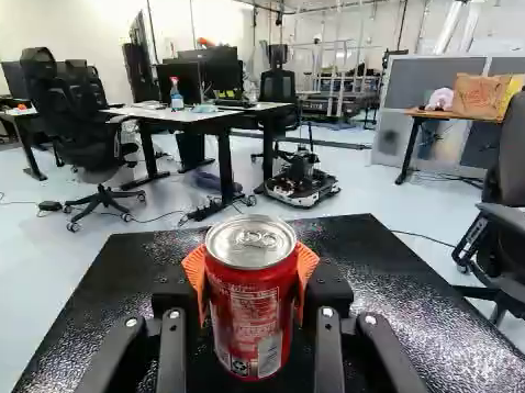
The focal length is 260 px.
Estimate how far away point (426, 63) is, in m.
2.663
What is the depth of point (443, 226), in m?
2.017
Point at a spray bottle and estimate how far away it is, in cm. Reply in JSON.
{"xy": [177, 96], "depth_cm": 199.2}
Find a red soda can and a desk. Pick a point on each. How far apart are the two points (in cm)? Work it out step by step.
Red soda can: pixel (253, 311), depth ≈ 14.9 cm
Desk: pixel (220, 119), depth ≈ 184.7 cm
Offset in the image plane ≈ 71.1 cm
Depth offset = 184.7 − 14.9 = 169.8 cm
Distance = √(offset in the image plane² + depth offset²) = √(71.1² + 169.8²) = 184.1 cm
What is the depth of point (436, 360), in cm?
23.8
